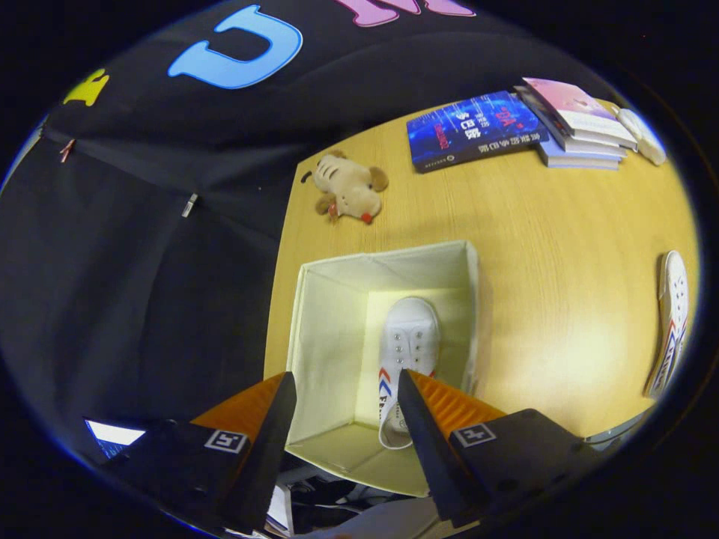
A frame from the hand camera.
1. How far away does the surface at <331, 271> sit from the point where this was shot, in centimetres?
29.4
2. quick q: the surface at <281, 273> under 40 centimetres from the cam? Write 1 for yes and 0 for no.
0
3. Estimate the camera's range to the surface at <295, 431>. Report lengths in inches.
9.2
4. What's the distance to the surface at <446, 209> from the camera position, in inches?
15.2
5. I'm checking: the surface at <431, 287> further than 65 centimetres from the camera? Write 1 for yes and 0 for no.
0
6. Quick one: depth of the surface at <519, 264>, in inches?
11.4
